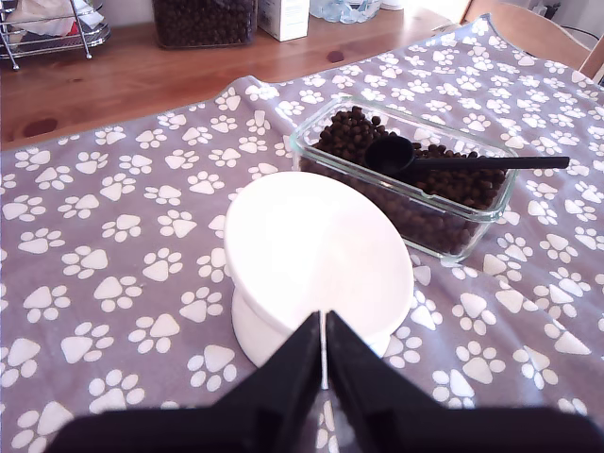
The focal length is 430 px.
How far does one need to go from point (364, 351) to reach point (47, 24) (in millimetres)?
603

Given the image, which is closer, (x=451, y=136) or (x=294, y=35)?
(x=451, y=136)

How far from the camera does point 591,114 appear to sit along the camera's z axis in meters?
0.583

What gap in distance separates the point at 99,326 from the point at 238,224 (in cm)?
13.1

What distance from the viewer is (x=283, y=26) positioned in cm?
64.9

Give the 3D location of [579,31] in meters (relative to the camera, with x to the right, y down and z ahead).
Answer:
(0.841, -0.622, 1.322)

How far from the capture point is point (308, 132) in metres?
0.397

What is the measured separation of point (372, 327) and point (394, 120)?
0.269 metres

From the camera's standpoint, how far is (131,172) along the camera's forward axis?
1.349ft

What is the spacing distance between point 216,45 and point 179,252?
39.7 centimetres

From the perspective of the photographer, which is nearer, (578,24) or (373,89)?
(373,89)

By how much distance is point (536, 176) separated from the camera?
1.550 feet

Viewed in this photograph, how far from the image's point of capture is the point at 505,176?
368 mm

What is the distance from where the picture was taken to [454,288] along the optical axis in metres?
0.342

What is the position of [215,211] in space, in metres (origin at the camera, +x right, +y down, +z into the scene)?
(-0.084, -0.018, 0.387)

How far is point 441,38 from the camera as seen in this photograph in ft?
2.317

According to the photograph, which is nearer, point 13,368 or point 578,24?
point 13,368

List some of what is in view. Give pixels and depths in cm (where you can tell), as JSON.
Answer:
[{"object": "spoon", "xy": [444, 163], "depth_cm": 36.9}, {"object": "clear glass dish", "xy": [491, 212]}, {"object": "wooden table", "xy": [142, 76], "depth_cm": 54.6}, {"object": "food bowl", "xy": [317, 255], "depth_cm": 30.9}, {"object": "paw-print cloth", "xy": [114, 283], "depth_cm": 32.3}]
